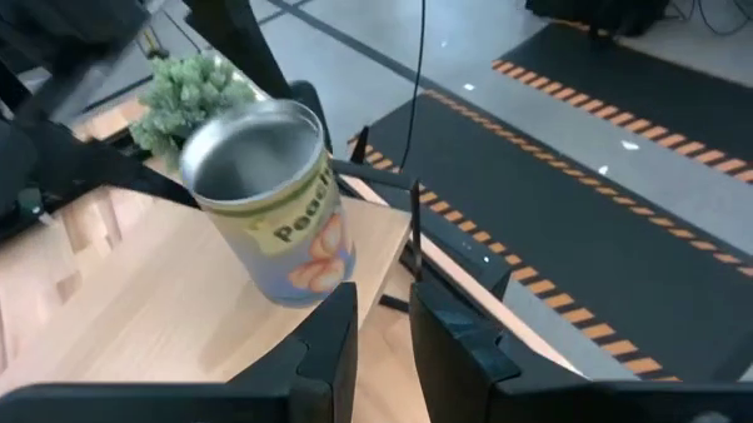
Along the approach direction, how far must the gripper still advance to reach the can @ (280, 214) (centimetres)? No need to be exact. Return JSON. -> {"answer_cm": 7}
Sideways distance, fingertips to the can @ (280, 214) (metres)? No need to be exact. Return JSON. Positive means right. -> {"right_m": -0.04}
